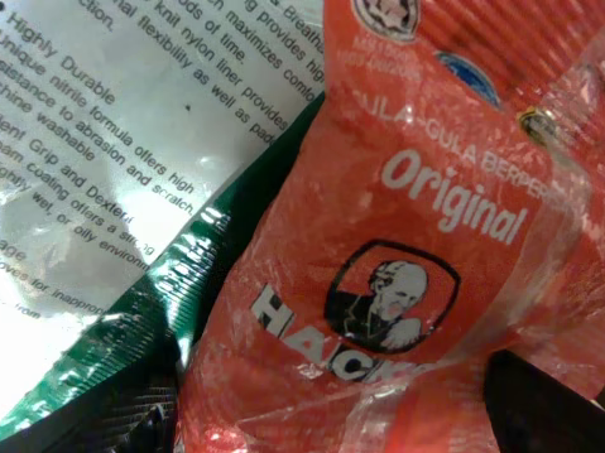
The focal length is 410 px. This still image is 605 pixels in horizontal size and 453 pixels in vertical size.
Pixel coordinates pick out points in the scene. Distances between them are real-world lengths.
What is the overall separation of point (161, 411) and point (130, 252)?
3.4 centimetres

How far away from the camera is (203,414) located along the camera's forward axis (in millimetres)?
79

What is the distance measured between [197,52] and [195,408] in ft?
0.216

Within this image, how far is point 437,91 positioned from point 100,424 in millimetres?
78

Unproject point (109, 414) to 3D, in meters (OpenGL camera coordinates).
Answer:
(-0.034, -0.033, -0.074)

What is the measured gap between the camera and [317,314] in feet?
0.218

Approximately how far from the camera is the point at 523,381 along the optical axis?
7.6cm

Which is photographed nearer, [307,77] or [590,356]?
[307,77]

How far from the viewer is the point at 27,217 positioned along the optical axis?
0.078 meters

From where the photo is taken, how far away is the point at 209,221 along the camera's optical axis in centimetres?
8.1

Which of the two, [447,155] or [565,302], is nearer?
[447,155]

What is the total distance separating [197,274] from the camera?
0.277ft

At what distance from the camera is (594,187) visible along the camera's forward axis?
75 millimetres

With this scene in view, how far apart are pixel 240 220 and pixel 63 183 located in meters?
0.032

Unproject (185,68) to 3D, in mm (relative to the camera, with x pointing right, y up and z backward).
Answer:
(-20, 27, -71)

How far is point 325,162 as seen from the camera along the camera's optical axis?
0.060m

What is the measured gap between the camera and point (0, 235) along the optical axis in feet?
0.258

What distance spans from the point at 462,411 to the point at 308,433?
33 mm

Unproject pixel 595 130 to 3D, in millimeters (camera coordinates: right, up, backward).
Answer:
(60, 20, -80)
